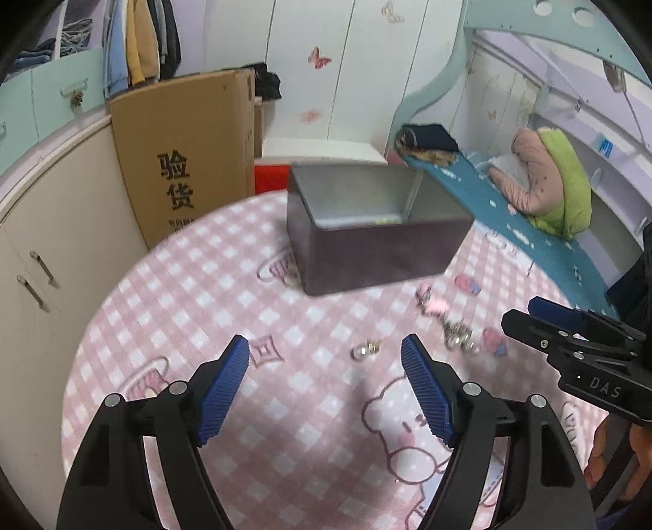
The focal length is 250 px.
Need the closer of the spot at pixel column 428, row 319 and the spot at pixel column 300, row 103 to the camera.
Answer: spot at pixel column 428, row 319
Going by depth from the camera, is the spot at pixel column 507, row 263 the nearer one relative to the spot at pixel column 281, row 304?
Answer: No
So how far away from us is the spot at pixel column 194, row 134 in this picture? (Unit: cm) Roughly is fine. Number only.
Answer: 58
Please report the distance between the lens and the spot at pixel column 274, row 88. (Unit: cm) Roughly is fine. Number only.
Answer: 94
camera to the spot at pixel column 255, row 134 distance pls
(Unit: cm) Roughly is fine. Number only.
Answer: 98
